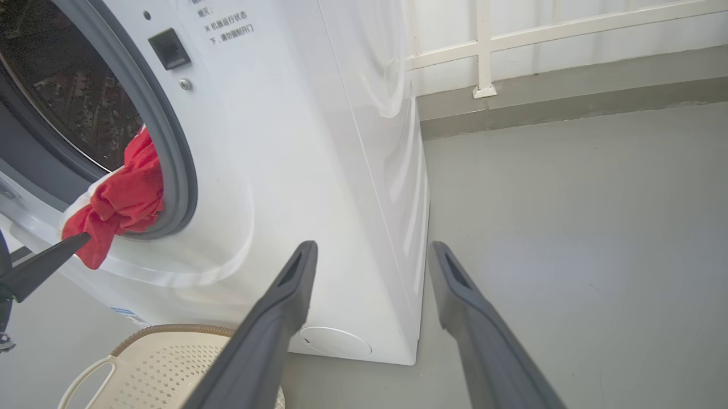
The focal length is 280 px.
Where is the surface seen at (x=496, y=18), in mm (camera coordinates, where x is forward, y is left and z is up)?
(767, -373, 517)

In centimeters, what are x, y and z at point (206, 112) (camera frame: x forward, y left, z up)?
(20.6, 11.7, 6.7)

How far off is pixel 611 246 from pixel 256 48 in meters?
0.623

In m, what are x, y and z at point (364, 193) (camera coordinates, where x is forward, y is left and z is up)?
(0.236, -0.001, 0.007)

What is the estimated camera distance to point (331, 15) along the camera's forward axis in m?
0.187

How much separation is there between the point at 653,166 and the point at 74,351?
1.423m

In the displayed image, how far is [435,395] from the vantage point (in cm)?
38.0

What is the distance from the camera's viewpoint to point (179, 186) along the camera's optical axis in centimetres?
26.9

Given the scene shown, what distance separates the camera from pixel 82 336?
2.187ft

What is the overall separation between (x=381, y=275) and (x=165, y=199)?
0.237 metres

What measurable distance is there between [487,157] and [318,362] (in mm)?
656

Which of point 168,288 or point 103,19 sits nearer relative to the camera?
point 103,19

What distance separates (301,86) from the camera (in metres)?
0.160

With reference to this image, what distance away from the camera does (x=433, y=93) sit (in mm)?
971

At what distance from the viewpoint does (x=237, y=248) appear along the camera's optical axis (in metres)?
0.303

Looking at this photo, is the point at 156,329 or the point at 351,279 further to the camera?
the point at 156,329

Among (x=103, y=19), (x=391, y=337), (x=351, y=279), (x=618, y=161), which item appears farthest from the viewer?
(x=618, y=161)

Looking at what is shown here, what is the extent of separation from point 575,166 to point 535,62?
1.402 feet

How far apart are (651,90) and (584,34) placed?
234 millimetres

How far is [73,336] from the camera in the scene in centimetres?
67.4

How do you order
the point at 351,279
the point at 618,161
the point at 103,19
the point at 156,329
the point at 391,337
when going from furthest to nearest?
the point at 618,161
the point at 156,329
the point at 391,337
the point at 351,279
the point at 103,19

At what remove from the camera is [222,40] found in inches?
5.99

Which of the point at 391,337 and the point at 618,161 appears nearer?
the point at 391,337
